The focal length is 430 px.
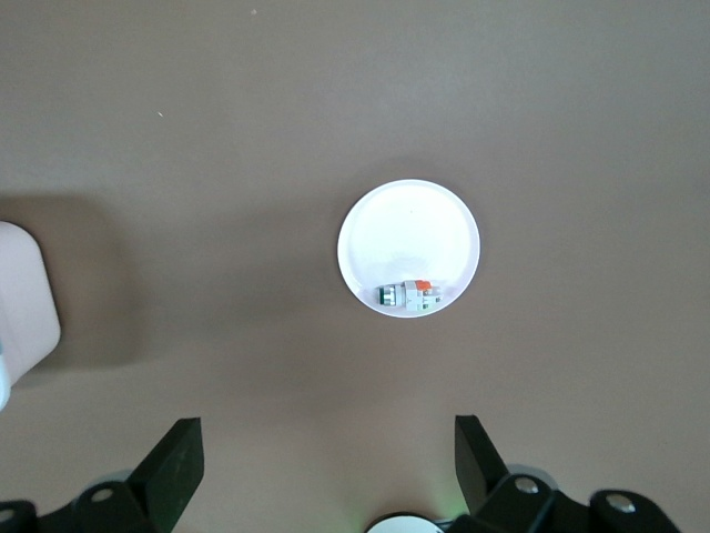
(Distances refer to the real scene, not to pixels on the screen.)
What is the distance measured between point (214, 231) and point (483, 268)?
1.205 feet

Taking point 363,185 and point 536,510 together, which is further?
point 363,185

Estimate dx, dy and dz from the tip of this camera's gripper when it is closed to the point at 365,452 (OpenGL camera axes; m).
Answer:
(0.023, -0.230, -0.509)

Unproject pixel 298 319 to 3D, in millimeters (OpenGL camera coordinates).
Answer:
(-83, -72, -610)

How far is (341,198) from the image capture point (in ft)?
1.847

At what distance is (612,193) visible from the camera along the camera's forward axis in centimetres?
56.0

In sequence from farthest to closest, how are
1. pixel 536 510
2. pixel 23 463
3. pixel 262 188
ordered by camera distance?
pixel 23 463 → pixel 262 188 → pixel 536 510

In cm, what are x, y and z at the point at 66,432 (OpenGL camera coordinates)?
(-45.6, -25.7, -66.4)

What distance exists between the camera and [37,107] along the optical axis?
53.2cm

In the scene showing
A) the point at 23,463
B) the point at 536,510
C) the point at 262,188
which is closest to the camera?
the point at 536,510

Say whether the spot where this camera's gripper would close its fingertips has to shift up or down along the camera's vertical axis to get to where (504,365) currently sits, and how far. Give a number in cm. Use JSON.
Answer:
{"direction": "down", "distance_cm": 8.4}

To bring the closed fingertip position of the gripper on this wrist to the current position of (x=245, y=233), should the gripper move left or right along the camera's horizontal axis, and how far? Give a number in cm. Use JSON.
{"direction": "left", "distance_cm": 13.9}

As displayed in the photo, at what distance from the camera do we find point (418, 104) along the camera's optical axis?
0.531 meters

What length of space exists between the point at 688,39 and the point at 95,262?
80.5 centimetres

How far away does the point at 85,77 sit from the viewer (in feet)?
1.713

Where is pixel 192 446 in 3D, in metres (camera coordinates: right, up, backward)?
(-0.054, -0.059, -0.140)

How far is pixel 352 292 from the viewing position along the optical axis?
59.8 centimetres

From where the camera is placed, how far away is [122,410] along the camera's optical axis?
653 millimetres

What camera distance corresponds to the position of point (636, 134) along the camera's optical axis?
53.9cm

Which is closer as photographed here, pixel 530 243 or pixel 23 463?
pixel 530 243

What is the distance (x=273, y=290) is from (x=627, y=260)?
0.489 metres

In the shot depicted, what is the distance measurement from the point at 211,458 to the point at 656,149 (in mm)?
775

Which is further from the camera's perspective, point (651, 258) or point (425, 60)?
point (651, 258)

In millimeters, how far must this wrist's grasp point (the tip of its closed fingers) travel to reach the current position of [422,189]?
430

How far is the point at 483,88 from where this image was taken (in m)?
0.525

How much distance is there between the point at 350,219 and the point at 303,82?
177mm

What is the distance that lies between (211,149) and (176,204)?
8.8 cm
